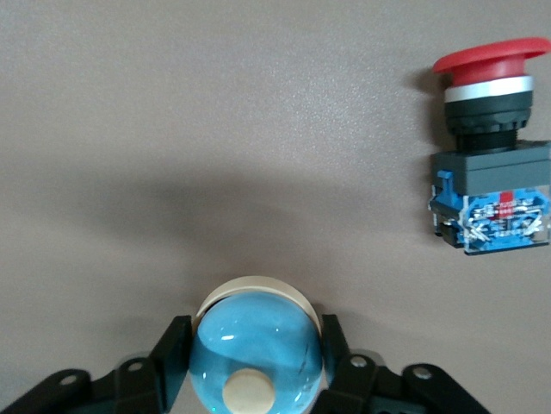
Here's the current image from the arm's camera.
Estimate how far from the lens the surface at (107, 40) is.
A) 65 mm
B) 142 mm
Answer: B)
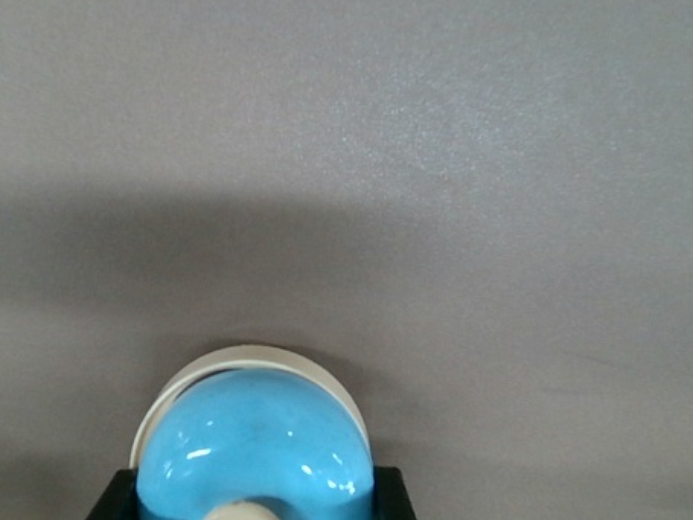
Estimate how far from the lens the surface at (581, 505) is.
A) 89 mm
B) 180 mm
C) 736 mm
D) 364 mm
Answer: B)
